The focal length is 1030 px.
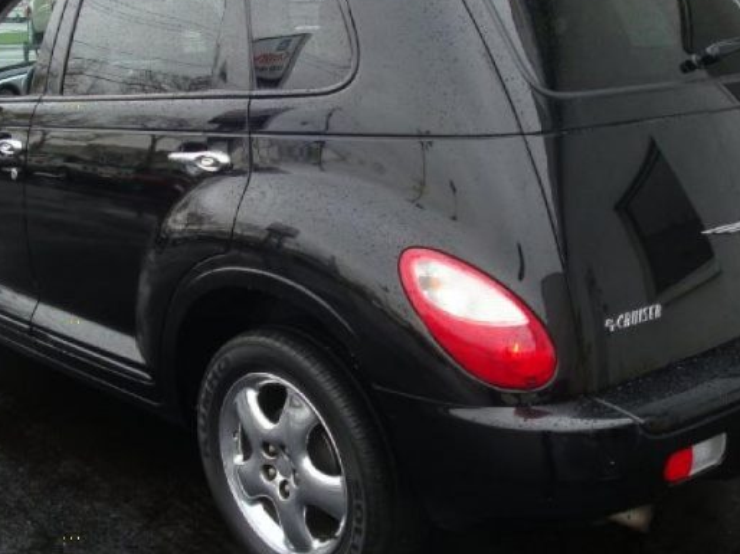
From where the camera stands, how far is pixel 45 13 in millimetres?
3658

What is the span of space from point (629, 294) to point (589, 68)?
22.5 inches

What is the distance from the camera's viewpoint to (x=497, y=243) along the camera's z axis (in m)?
2.30

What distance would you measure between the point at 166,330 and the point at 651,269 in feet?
4.54

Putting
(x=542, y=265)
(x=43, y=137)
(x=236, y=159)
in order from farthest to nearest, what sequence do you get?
(x=43, y=137) → (x=236, y=159) → (x=542, y=265)

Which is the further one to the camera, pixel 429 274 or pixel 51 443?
pixel 51 443

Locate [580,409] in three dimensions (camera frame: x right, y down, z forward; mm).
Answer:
(462, 290, 2281)

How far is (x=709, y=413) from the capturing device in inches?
93.7

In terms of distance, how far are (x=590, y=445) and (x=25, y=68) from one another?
2742mm

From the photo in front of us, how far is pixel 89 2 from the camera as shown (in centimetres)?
343

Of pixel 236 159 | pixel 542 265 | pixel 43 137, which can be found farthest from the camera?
pixel 43 137

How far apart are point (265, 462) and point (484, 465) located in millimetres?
771

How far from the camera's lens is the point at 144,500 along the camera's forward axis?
133 inches

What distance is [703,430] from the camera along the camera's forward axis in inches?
93.5

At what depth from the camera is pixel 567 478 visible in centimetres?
227

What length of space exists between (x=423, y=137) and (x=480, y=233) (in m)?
0.28

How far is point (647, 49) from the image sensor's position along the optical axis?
2.72 m

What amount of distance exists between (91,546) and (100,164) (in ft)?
3.79

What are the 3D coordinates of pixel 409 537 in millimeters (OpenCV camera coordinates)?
(98, 644, 2575)

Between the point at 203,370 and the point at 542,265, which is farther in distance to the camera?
the point at 203,370

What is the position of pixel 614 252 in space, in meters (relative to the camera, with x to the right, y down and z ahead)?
(0.56, -0.06, 2.37)

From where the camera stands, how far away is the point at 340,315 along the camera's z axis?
2.45m

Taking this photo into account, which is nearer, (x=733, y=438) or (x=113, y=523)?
(x=733, y=438)
